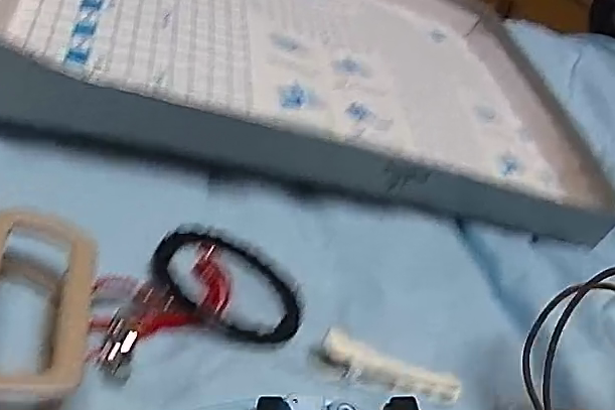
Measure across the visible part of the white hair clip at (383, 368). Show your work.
Actual size ≈ 5.4 cm
Edges: (320, 344), (458, 398)
Size in pixels = √((458 - 320)² + (398 - 344)²) = 148 px
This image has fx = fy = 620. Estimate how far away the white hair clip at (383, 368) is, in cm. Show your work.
Distance from the camera = focal length × actual size / size in pixels = 620 × 5.4 / 148 = 22.6 cm
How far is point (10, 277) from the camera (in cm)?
18.6
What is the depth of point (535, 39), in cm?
52.2
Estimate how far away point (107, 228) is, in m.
0.218
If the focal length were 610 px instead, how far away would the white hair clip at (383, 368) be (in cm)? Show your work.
Distance from the camera = focal length × actual size / size in pixels = 610 × 5.4 / 148 = 22.3 cm
